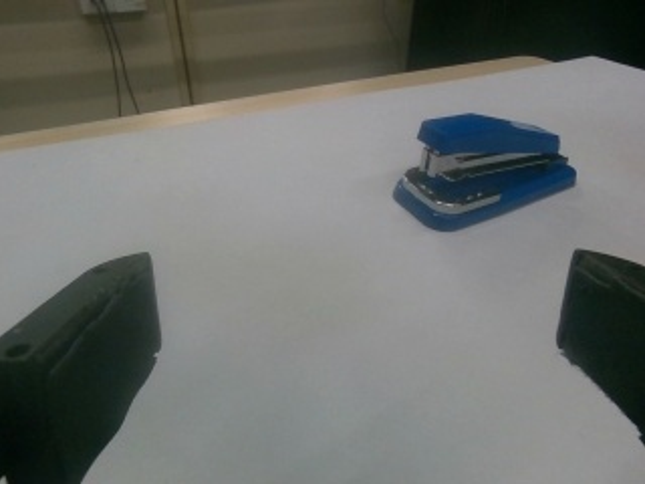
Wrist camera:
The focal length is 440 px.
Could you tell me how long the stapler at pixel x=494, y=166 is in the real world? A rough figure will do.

12 cm

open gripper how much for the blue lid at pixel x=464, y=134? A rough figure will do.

2 cm

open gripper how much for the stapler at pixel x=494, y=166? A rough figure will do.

7 cm

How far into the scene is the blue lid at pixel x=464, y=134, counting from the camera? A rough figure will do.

26 cm

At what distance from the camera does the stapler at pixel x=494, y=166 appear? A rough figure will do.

29 cm

